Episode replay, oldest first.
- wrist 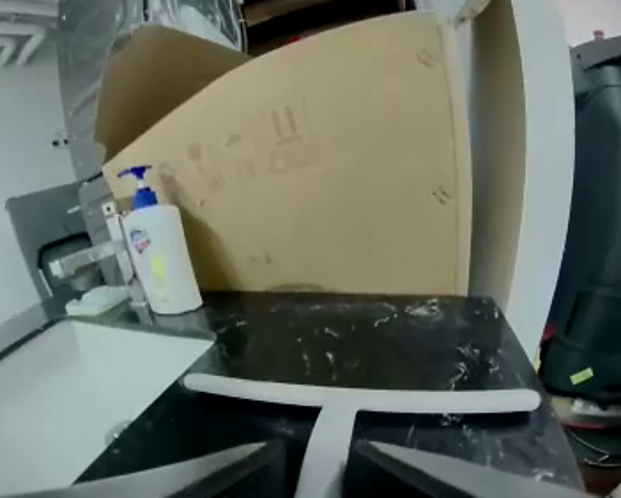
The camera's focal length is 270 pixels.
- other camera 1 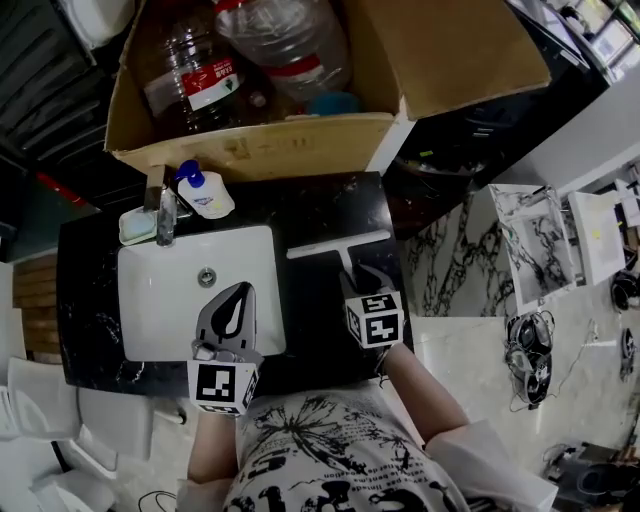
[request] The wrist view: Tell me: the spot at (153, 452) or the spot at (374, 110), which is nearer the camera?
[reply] the spot at (153, 452)
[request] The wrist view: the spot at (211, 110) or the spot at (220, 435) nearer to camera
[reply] the spot at (220, 435)
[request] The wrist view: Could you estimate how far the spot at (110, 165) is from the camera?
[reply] 385mm
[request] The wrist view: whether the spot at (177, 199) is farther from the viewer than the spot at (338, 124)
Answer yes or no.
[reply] yes
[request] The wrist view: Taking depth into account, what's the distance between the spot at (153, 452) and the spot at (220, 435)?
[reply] 46mm
